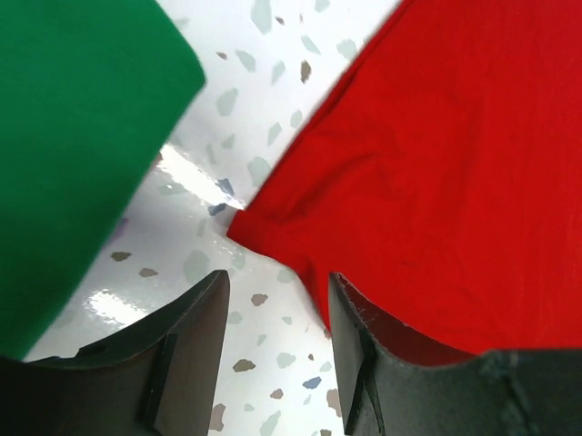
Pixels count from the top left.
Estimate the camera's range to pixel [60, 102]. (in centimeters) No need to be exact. 8 cm.
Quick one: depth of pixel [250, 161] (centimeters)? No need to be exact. 20 cm.
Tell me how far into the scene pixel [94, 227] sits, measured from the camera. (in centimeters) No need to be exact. 9 cm.
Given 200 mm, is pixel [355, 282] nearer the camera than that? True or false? False.
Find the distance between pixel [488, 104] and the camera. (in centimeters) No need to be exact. 31 cm.
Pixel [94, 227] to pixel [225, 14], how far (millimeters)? 143 mm.
